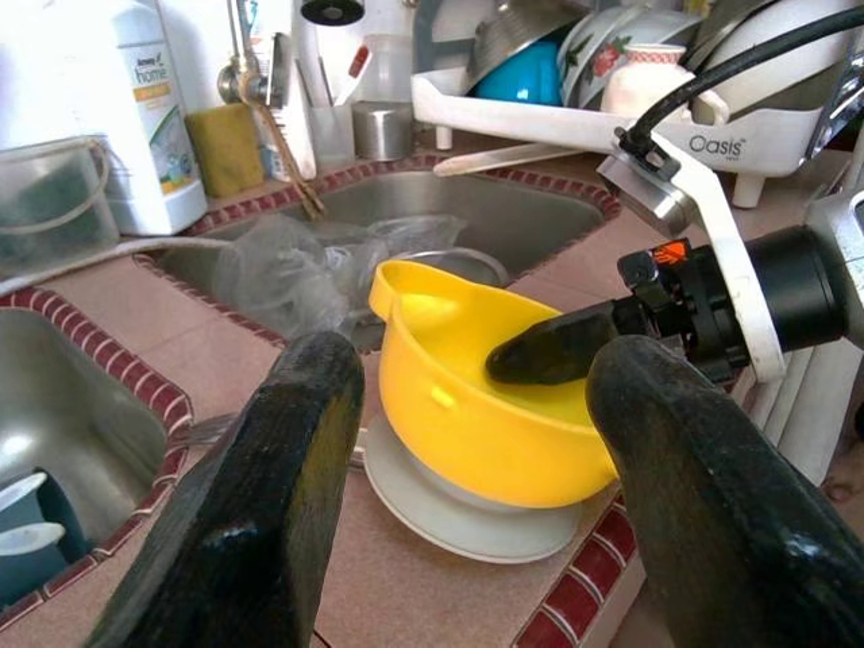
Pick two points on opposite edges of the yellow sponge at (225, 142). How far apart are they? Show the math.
Real size ≈ 8.9 cm
Edge pixels: (215, 108), (239, 191)
Apparent size = √((239 − 215)² + (191 − 108)²) = 86 px
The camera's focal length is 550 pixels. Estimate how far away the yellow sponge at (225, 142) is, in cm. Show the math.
Distance from the camera = focal length × real size ÷ apparent size = 550 × 8.9 ÷ 86 = 56.9 cm
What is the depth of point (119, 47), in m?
0.432
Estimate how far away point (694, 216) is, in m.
0.218
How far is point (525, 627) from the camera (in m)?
0.190
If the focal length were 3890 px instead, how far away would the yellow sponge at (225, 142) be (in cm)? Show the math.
Distance from the camera = focal length × real size ÷ apparent size = 3890 × 8.9 ÷ 86 = 402.6 cm
